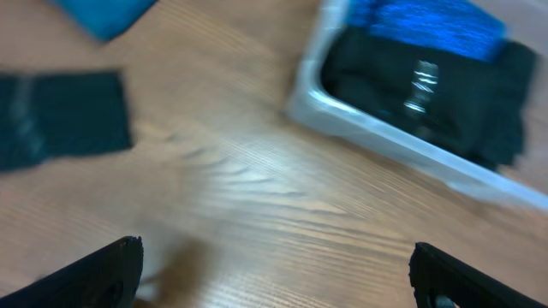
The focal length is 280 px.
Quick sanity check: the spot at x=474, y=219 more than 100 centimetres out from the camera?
no
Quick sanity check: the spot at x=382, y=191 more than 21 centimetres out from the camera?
yes
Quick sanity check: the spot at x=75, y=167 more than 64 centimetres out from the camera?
no
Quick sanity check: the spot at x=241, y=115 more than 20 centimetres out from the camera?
yes
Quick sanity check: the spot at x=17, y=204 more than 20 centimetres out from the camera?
yes
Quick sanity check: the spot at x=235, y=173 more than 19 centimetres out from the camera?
yes
